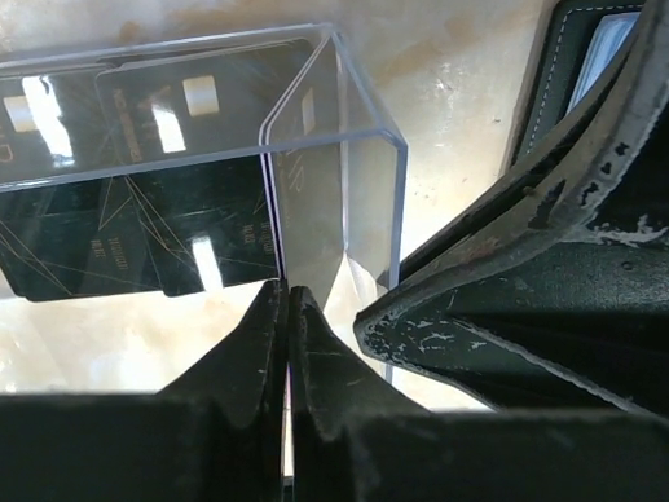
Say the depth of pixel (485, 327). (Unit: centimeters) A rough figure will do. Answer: The camera is 12 cm from pixel (485, 327).
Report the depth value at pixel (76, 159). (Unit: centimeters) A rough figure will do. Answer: It's 17 cm away.
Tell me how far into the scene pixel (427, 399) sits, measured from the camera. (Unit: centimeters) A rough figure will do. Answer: Estimated at 28 cm.
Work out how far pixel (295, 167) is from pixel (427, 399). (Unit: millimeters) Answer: The distance is about 155 mm.
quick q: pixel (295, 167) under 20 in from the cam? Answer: yep
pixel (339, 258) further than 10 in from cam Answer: nope
